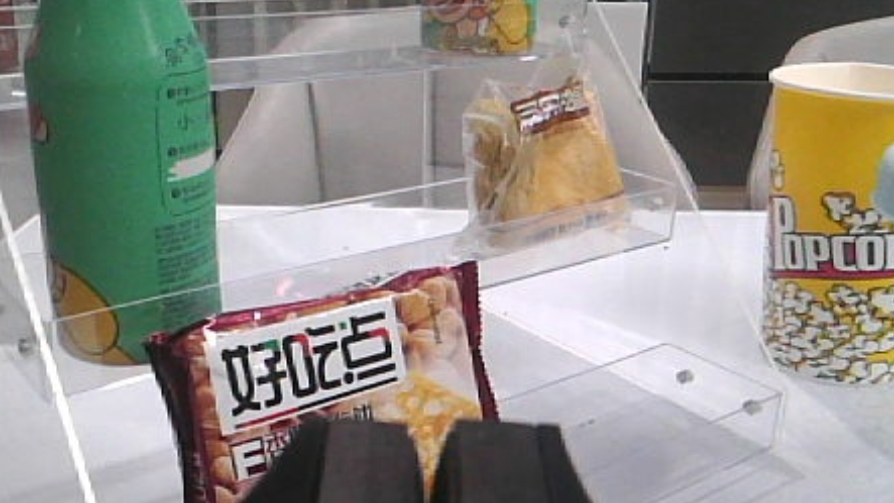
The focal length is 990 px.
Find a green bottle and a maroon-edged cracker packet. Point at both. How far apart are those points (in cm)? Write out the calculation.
Green bottle: at (118, 108), depth ≈ 34.6 cm
Maroon-edged cracker packet: at (327, 384), depth ≈ 36.8 cm
Gap across the image ≈ 12.2 cm
Depth gap = 36.8 − 34.6 = 2.2 cm
Total distance = √(gap across the image² + depth gap²) = √(12.2² + 2.2²) = 12.4 cm
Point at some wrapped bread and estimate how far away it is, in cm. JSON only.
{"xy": [547, 160], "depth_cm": 49.0}
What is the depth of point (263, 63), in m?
0.47
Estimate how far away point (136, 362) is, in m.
0.38
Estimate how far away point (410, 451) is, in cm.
10.8
